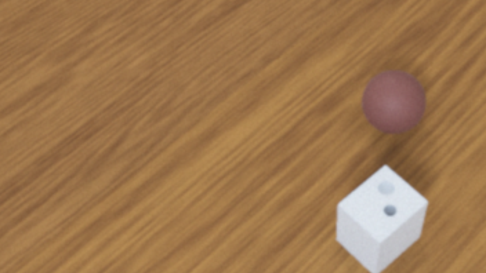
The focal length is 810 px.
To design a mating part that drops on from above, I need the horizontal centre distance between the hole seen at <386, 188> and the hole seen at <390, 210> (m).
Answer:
0.02
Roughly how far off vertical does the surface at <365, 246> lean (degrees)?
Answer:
0
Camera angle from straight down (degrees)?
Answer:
34
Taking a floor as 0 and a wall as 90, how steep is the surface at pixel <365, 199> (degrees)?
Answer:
0
